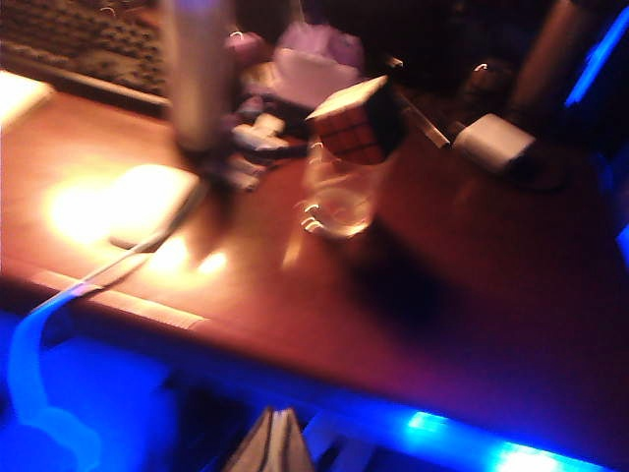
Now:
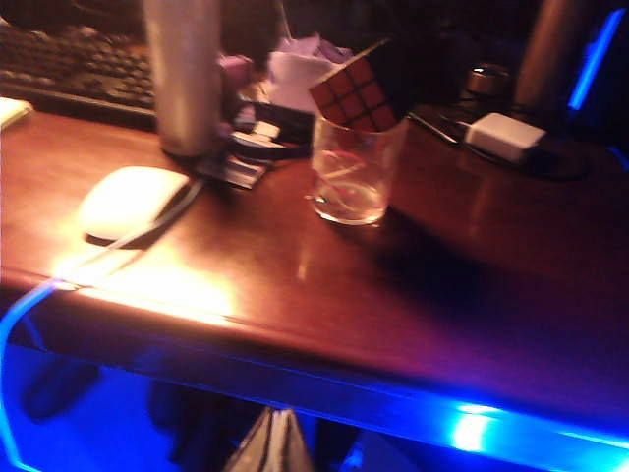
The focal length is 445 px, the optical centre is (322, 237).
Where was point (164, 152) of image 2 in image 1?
[176, 145]
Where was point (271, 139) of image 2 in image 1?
[275, 133]
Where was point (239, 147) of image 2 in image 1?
[244, 148]
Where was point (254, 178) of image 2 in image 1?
[255, 178]
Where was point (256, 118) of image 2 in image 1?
[262, 108]
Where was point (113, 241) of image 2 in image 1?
[130, 245]
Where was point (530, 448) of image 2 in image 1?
[458, 446]
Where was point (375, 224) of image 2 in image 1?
[359, 236]
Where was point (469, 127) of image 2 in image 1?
[463, 129]
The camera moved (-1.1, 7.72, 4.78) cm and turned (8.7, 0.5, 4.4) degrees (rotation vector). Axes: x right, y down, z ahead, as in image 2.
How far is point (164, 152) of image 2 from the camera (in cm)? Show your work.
Match in image 1: (176, 145)
Lens distortion: small
Without the rotation = (176, 145) rotated by (-8.7, -0.5, -4.4) degrees = (170, 225)
Disparity in y = 225 - 152 = 73 px
Pixels from centre = 225 - 237 = -12 px
Depth = (focal length × move down - pixels from centre × move ahead) / disparity = (445 × 7.72 - (-12) × 4.78) / 73 = (3435.4 - (-57.36)) / 73 = 3492.76 / 73 = 47.8 cm
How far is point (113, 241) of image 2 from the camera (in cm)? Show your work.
Match in image 1: (130, 245)
Lens distortion: small
Without the rotation = (130, 245) rotated by (-8.7, -0.5, -4.4) degrees = (126, 329)
Disparity in y = 329 - 241 = 88 px
Pixels from centre = 329 - 237 = 92 px
Depth = (focal length × move down - pixels from centre × move ahead) / disparity = (445 × 7.72 - 92 × 4.78) / 88 = (3435.4 - 439.76) / 88 = 2995.64 / 88 = 34.0 cm
